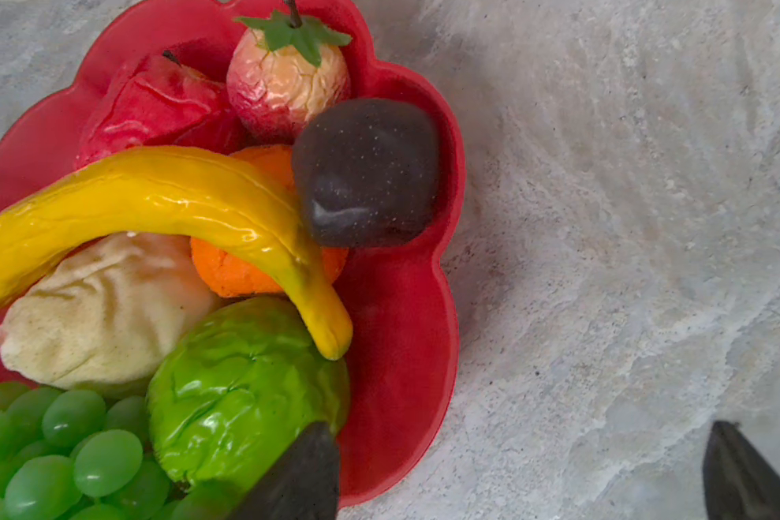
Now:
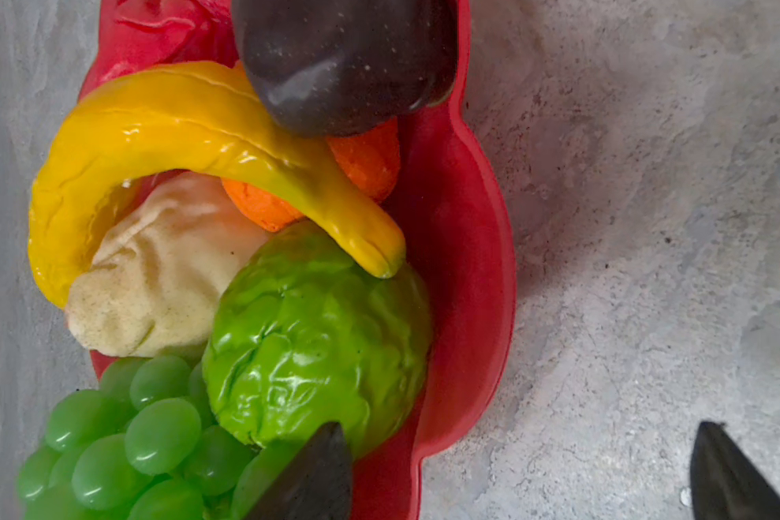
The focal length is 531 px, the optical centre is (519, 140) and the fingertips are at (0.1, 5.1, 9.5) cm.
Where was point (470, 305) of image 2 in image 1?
[385, 393]
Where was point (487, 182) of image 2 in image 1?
[449, 314]
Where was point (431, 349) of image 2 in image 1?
[347, 424]
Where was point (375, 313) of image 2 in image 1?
[320, 387]
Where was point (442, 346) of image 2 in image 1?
[352, 422]
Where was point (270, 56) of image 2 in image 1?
[330, 193]
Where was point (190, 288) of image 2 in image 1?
[139, 332]
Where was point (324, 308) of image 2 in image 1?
[287, 375]
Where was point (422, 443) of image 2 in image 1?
[345, 495]
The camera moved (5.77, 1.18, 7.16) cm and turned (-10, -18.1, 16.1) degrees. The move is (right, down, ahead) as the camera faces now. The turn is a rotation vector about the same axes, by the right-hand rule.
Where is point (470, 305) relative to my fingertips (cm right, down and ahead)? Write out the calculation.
Match in image 1: (385, 393)
Lens distortion: small
With the camera's turn undone = (385, 393) rotated by (10, 18.1, -16.1) degrees = (614, 288)
Parallax in x = 614 - 470 = 144 px
Pixels from centre = 614 - 519 = 95 px
Depth = (focal length * move right - pixels from centre * move ahead) / parallax = (531 * 5.77 - 95 * 7.16) / 144 = (3063.87 - 680.2) / 144 = 2383.67 / 144 = 16.6 cm
Right of the camera ~ -1.5 cm
Down from the camera ~ 4.7 cm
From the fingertips = (right, down, depth) - fingertips = (-1.5, 4.7, 16.6) - (0.1, 5.1, 9.5) = (-1.6, -0.4, 7.1) cm
Between the fingers? no
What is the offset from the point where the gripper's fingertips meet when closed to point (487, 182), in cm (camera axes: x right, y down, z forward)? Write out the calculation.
Match in image 1: (449, 314)
Lens distortion: small
With the camera's turn undone = (449, 314) rotated by (10, 18.1, -16.1) degrees = (653, 208)
Parallax in x = 653 - 487 = 166 px
Pixels from centre = 653 - 519 = 134 px
Depth = (focal length * move right - pixels from centre * move ahead) / parallax = (531 * 5.77 - 134 * 7.16) / 166 = (3063.87 - 959.44) / 166 = 2104.43 / 166 = 12.7 cm
Right of the camera = (x - centre x) * depth / focal length = (487 - 519) * 12.7 / 531 = -0.8 cm
Down from the camera = (y - centre y) * depth / focal length = (182 - 140) * 12.7 / 531 = 1.0 cm
From the fingertips = (right, down, depth) - fingertips = (-0.8, 1.0, 12.7) - (0.1, 5.1, 9.5) = (-0.9, -4.1, 3.2) cm
Between the fingers? no
